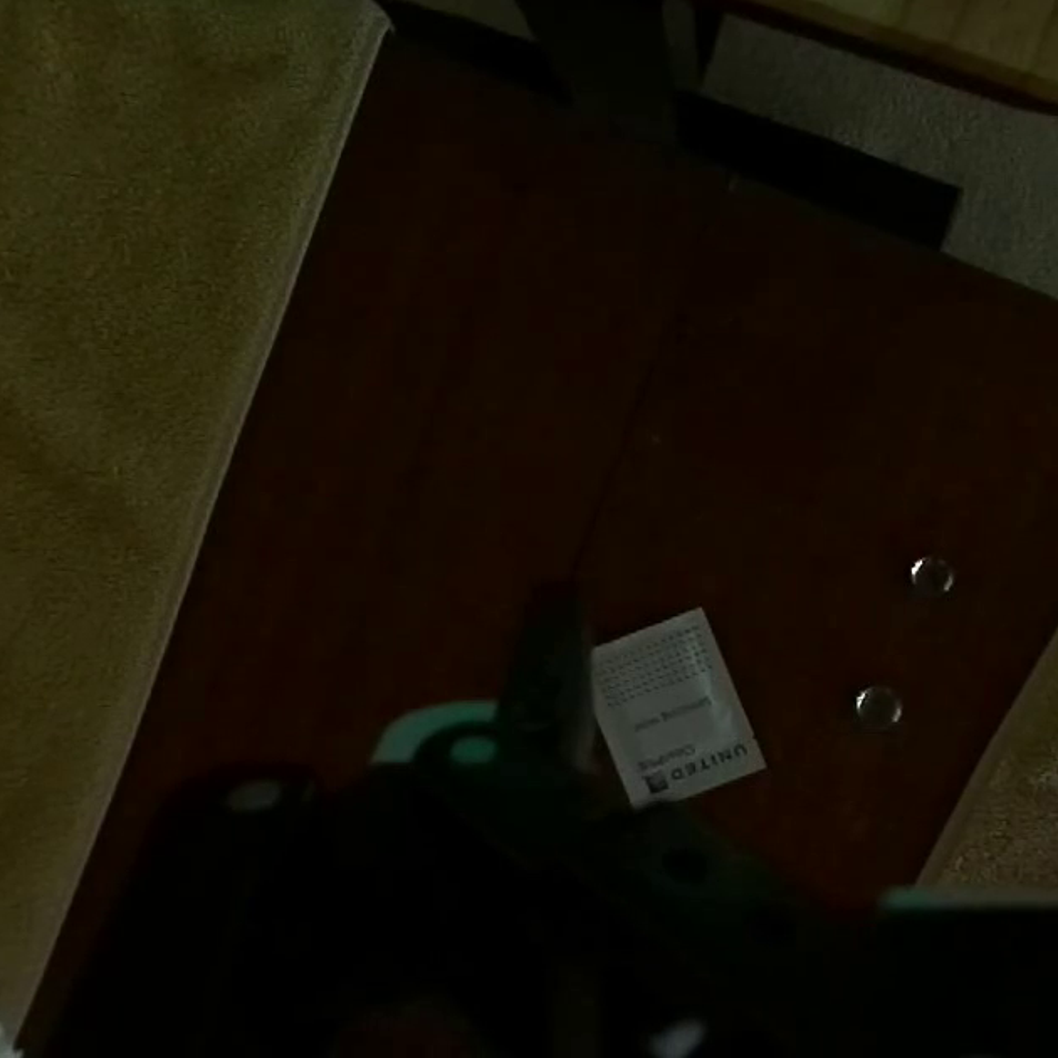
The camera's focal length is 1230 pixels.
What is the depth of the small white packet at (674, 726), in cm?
56.8
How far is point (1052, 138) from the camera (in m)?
1.260
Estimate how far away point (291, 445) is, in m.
0.555
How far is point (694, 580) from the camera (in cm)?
55.6
